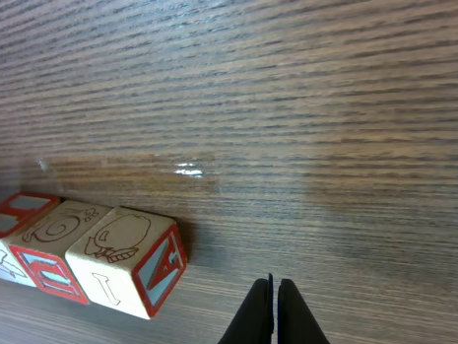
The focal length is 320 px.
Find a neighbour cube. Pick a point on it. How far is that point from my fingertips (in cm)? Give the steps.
Where the fingertips would meet: pixel (273, 294), depth ~ 9.5 cm
Neighbour cube: pixel (127, 261), depth ~ 11.3 cm
Forward = object depth - fingertip depth = 11.3 - 9.5 = 1.8 cm
Right of the fingertips ~ -5.2 cm
Down from the fingertips ~ -0.5 cm
Total distance = sqrt(forward**2 + right**2 + down**2) = sqrt(1.8**2 + (-5.2)**2 + (-0.5)**2) = 5.5 cm
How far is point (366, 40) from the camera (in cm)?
7.5
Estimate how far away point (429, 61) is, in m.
0.073
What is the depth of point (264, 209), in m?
0.114
